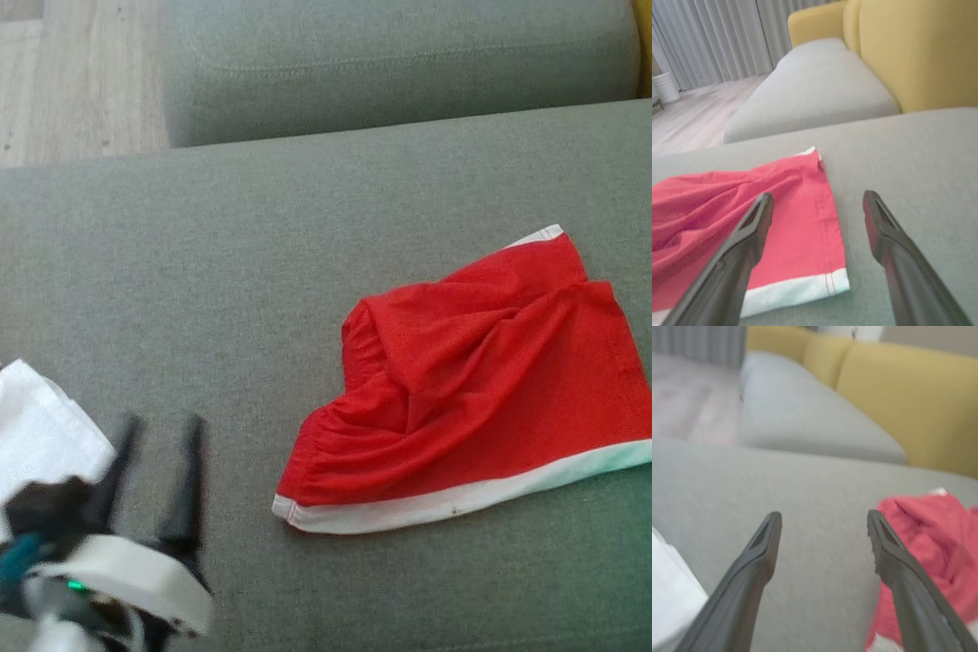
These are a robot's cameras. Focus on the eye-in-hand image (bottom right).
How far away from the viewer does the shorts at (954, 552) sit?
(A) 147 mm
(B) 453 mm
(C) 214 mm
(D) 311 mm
(C) 214 mm
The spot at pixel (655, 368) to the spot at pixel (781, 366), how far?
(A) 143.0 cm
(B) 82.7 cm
(A) 143.0 cm
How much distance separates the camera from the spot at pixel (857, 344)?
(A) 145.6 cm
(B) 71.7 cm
(A) 145.6 cm
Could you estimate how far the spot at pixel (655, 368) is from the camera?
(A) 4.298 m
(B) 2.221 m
(B) 2.221 m
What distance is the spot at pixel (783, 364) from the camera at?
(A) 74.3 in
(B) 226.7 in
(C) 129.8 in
(A) 74.3 in
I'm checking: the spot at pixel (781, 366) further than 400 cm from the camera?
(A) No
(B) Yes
(A) No
